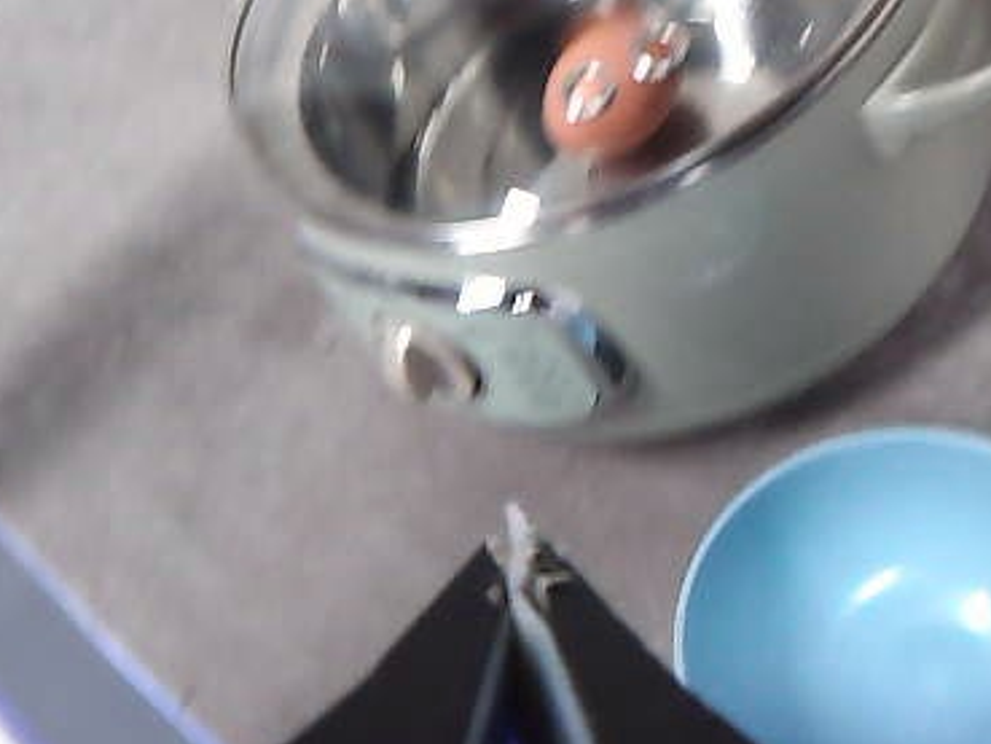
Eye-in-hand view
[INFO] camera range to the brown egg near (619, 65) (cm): 32.8
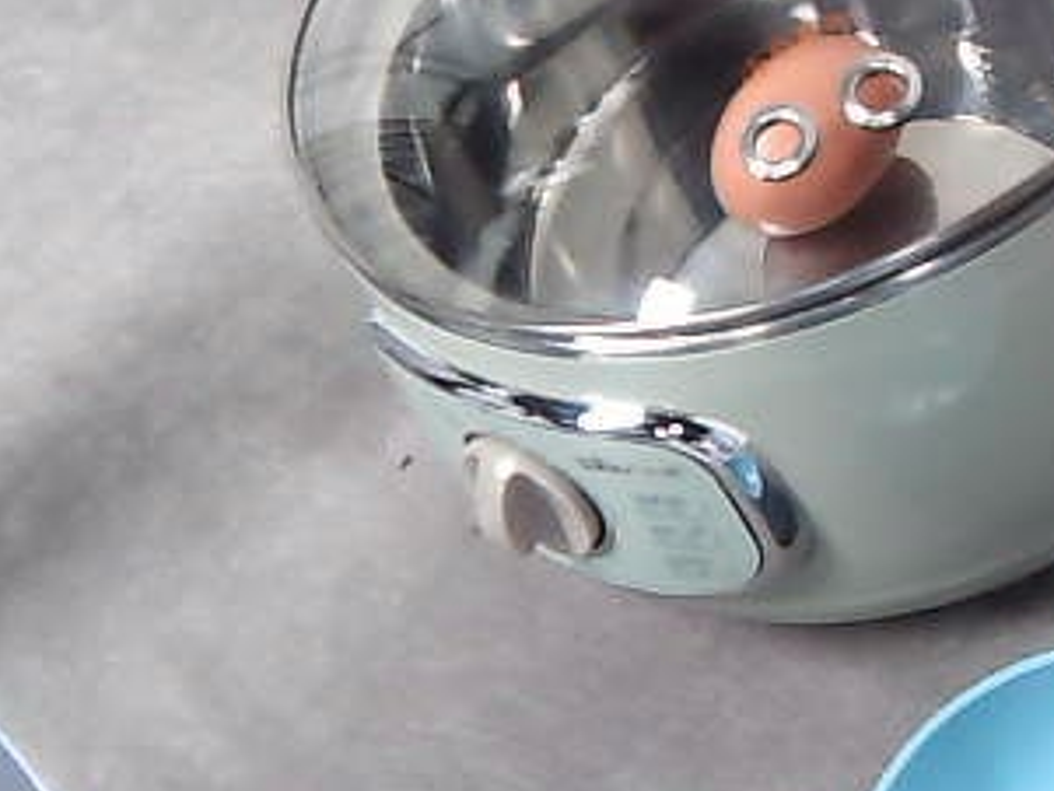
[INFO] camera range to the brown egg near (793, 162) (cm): 33.2
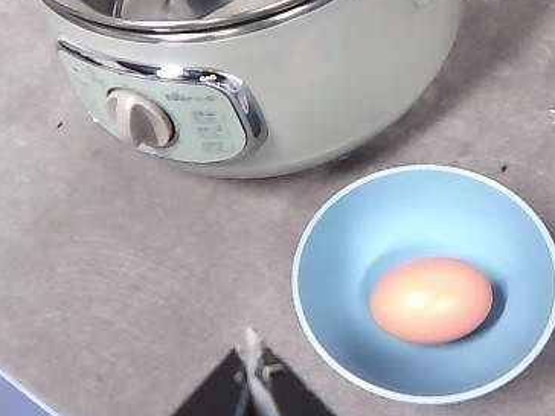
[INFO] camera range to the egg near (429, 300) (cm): 33.2
